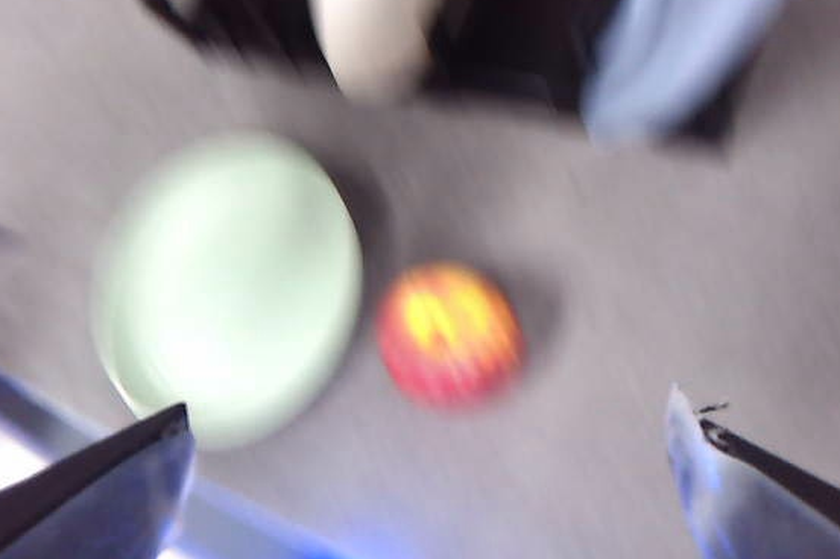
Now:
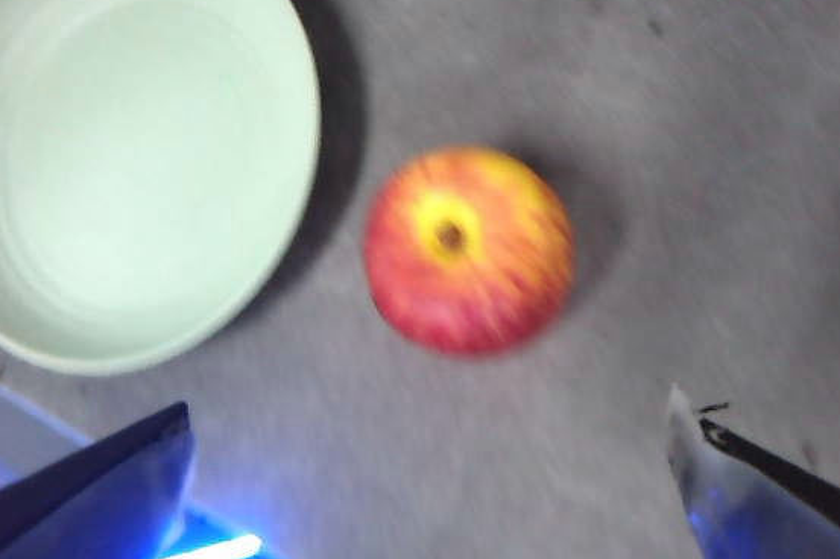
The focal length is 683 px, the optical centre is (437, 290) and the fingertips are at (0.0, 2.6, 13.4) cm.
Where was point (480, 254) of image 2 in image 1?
[463, 337]
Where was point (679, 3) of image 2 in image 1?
[596, 184]
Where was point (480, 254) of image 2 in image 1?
[463, 337]
